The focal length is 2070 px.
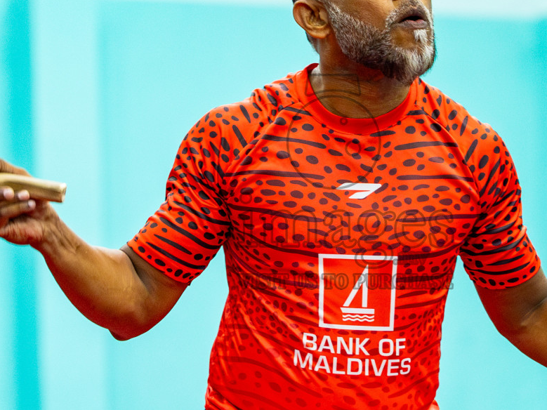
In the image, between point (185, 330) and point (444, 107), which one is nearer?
point (444, 107)

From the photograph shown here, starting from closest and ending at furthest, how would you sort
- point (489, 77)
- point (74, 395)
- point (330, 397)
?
point (330, 397), point (74, 395), point (489, 77)

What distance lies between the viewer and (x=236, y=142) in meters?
4.68

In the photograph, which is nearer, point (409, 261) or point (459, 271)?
point (409, 261)

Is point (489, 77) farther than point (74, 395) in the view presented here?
Yes

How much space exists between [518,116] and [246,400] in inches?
420

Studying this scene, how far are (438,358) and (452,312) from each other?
943 cm

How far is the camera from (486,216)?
490 centimetres

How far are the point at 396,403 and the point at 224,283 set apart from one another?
874 cm

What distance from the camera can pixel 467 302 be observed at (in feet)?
46.9

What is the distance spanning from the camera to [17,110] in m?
12.7

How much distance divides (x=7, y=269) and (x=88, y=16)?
1.60m

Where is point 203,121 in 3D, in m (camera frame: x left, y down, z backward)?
(0.16, -0.19, -4.74)

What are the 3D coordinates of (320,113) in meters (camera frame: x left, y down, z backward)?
(-0.11, -0.21, -4.79)

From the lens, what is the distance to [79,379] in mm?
12254

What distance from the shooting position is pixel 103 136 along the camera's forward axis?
12814mm

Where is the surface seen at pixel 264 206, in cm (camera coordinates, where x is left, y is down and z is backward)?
(2, 0, -456)

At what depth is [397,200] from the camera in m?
4.59

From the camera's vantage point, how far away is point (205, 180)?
470 centimetres

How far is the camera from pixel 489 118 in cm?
1476

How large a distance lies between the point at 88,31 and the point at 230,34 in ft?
4.49

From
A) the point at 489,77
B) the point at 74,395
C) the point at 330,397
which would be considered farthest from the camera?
the point at 489,77

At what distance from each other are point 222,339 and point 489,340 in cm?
982
